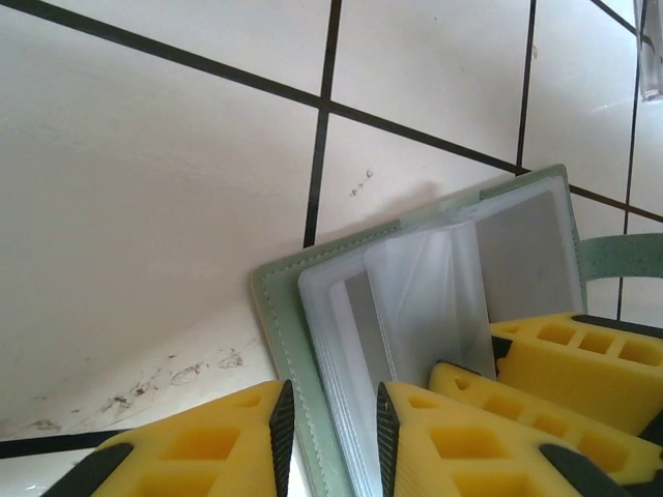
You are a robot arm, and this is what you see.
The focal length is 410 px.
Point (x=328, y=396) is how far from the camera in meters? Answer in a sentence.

Relative to the camera, point (x=328, y=396) sits at a depth of 0.132 m.

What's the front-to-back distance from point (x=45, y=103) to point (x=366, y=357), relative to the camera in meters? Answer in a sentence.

Subtracting the depth of point (x=45, y=103) from that of point (x=366, y=357) gives 0.044 m.

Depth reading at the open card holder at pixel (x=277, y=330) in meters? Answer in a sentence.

The camera sees the open card holder at pixel (x=277, y=330) at a depth of 0.125 m.

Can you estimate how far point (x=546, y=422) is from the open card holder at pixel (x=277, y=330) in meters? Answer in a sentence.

The segment joining the open card holder at pixel (x=277, y=330) and point (x=546, y=422) has a length of 0.078 m.

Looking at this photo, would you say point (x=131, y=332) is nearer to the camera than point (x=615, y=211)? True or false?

true

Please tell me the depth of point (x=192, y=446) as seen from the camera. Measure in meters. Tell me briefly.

Point (x=192, y=446) appears at a camera distance of 0.071 m.

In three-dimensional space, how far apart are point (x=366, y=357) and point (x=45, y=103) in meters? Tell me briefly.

The Euclidean distance from point (x=366, y=357) to point (x=45, y=103) measures 0.114 m.

